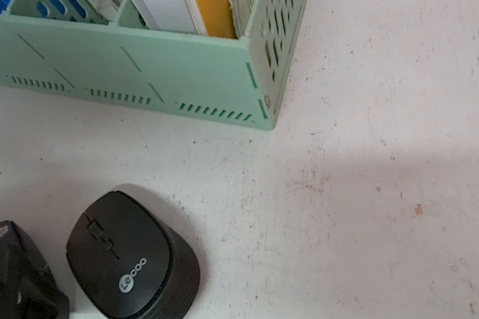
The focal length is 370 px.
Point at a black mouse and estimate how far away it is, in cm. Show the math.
Pixel: (135, 263)
Edges: (76, 223), (186, 311)
Size in pixels = √((186 − 76)² + (311 − 223)²) = 141 px
Physical size ≈ 9.0 cm
Depth = focal length × physical size ÷ size in pixels = 370 × 9.0 ÷ 141 = 23.6 cm
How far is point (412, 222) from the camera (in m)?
0.23
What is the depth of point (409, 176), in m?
0.24
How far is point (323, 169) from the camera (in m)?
0.25
